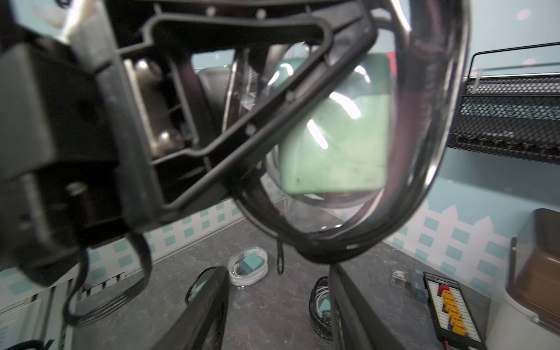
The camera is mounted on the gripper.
Looking at this photo, what's the depth of the spot at (476,139) in inches? Roughly is fine.
=> 12 in
Quick one: depth of the spot at (321,301) in inches? Roughly is fine.
=> 16 in
From the camera, how far is the spot at (499,220) in inches? Roughly is fine.
=> 17 in
Could you check if the spot at (392,324) is closer to the camera than 30 in?
=> yes
If I'm looking through this camera, how far away is the spot at (437,316) in inches? Roughly is fine.
=> 15 in
How far is it from the spot at (437,316) over to the spot at (128,271) in inches? Roughly is fine.
=> 30 in
Work out which of the spot at (128,271) and the spot at (411,312) is closer to the camera.
=> the spot at (411,312)
